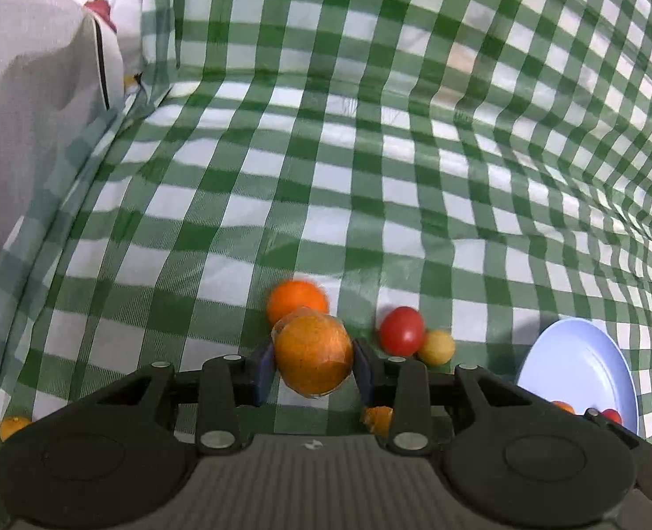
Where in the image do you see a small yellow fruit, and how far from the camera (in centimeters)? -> (436, 346), 19.8 centimetres
